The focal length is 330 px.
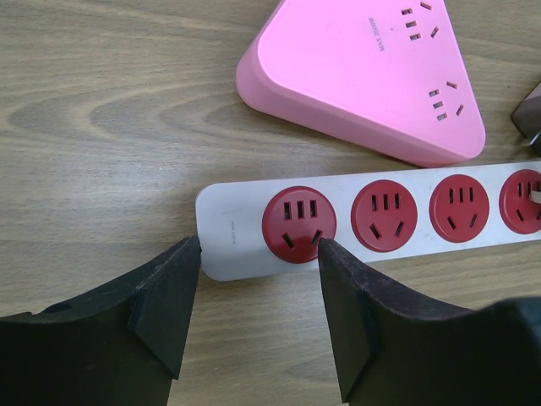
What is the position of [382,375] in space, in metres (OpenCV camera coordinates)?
(0.023, 0.034, 0.067)

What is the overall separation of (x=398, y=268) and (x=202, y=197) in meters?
0.13

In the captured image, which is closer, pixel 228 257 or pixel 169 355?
pixel 169 355

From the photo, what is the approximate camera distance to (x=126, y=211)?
16.9 centimetres

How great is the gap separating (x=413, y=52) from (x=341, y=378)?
0.15m

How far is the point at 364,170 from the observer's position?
19.6 cm

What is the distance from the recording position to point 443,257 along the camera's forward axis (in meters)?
0.21

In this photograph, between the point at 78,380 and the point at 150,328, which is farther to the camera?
the point at 150,328

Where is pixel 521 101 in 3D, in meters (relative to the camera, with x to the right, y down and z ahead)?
(0.162, -0.069, 0.213)

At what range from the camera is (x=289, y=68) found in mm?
135

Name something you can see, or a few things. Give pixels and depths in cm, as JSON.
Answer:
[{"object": "white power strip", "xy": [226, 222], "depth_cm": 15.0}]

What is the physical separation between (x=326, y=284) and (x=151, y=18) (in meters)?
0.16

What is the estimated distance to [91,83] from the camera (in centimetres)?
16.3

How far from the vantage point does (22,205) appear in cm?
15.9

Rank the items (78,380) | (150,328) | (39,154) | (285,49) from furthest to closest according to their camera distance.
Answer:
1. (39,154)
2. (285,49)
3. (150,328)
4. (78,380)

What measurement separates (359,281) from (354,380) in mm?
26

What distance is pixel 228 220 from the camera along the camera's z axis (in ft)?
0.49

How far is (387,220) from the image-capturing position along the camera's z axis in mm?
165
